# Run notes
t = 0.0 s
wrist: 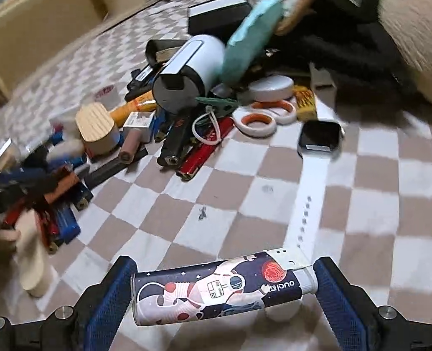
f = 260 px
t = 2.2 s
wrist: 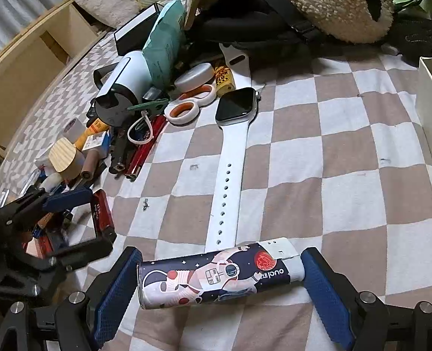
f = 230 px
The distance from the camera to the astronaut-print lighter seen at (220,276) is 98 mm.
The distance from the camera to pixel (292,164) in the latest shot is 151 mm.
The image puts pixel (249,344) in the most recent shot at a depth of 98 mm.
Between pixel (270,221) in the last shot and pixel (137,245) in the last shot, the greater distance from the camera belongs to pixel (137,245) in the last shot.
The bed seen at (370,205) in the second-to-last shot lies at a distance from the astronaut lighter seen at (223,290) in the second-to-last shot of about 125 mm.
